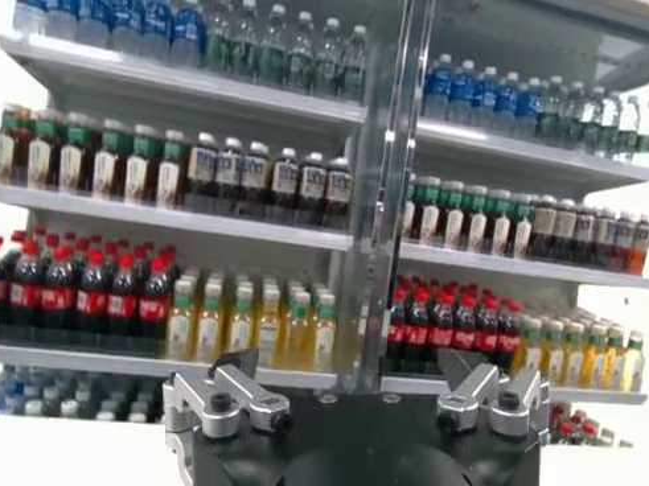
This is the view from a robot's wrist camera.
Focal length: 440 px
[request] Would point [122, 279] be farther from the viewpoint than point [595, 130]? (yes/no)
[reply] No.
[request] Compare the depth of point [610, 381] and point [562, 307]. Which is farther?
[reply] Point [562, 307].
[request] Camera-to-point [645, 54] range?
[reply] Roughly 1.47 metres.
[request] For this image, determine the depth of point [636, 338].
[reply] Roughly 1.33 metres.
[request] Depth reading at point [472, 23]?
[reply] Roughly 1.41 metres.
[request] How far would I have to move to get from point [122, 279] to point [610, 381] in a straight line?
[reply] Roughly 1.41 metres.
